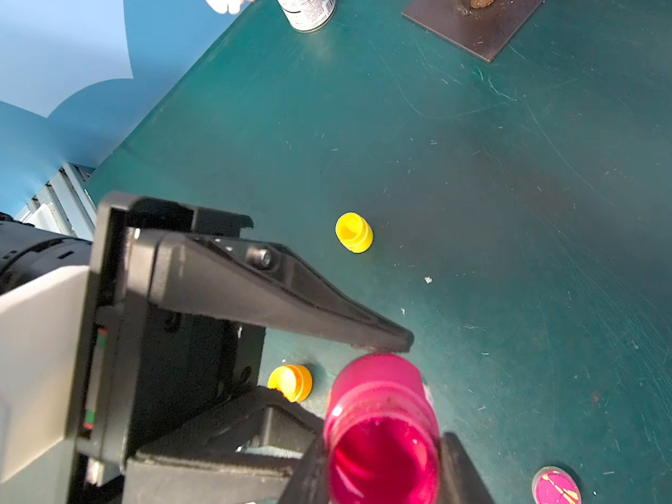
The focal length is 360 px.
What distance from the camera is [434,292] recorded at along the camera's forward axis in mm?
354

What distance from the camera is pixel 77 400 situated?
0.122 metres

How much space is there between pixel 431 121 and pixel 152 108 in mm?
465

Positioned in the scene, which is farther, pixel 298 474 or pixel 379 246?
pixel 379 246

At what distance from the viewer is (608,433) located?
26.8 cm

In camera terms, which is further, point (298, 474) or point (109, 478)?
point (109, 478)

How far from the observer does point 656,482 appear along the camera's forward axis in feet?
0.816

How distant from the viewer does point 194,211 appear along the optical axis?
143mm

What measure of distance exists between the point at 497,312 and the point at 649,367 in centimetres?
12.4

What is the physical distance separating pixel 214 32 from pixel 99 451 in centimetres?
62.0

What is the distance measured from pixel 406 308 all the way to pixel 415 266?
0.041 meters

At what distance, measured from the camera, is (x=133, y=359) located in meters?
0.117

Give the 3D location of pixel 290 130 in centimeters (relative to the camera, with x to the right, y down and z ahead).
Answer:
(-5.6, -14.9, 48.7)

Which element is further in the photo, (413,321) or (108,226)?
(413,321)

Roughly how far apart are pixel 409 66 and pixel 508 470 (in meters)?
0.419

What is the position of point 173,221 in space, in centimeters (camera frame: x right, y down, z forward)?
(-5.7, -1.0, 13.7)

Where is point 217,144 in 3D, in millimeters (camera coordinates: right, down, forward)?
(-161, -140, 529)

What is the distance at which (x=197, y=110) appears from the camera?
567 mm

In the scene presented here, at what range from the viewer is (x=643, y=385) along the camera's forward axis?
0.268 meters

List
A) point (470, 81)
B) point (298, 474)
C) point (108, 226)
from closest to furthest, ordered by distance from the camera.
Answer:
1. point (298, 474)
2. point (108, 226)
3. point (470, 81)

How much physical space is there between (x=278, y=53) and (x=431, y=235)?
1.150 ft

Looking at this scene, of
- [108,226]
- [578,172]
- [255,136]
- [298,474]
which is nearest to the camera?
[298,474]

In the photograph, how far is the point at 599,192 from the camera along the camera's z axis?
321 millimetres
